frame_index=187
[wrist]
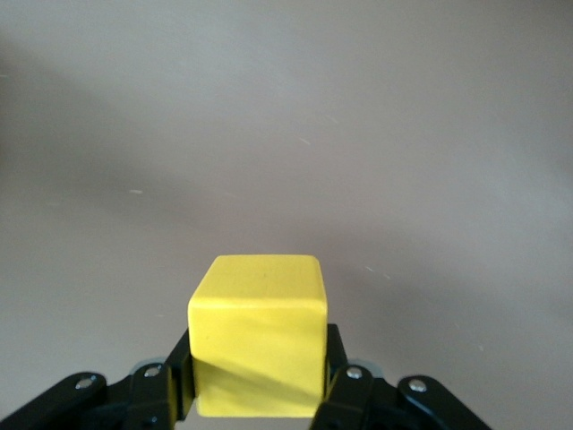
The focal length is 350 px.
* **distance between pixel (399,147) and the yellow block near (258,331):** 27.4 cm.
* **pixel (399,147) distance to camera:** 34.2 cm.
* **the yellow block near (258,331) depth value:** 12.1 cm.
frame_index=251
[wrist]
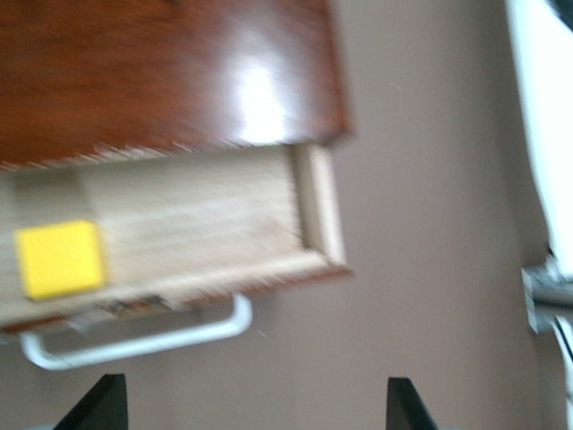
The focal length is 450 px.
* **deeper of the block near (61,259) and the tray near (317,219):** The tray.
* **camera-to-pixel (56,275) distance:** 31.9 cm.
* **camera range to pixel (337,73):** 33.1 cm.
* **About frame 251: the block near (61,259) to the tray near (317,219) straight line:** 20.0 cm.
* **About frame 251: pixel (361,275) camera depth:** 54.6 cm.
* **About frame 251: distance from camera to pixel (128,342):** 47.7 cm.
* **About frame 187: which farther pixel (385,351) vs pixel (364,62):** Pixel (385,351).
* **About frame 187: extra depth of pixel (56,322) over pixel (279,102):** 8.0 cm.
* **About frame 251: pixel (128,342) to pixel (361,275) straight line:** 28.0 cm.
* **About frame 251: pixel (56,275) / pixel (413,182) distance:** 42.4 cm.
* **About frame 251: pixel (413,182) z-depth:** 57.2 cm.
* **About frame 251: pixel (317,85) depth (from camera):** 32.6 cm.
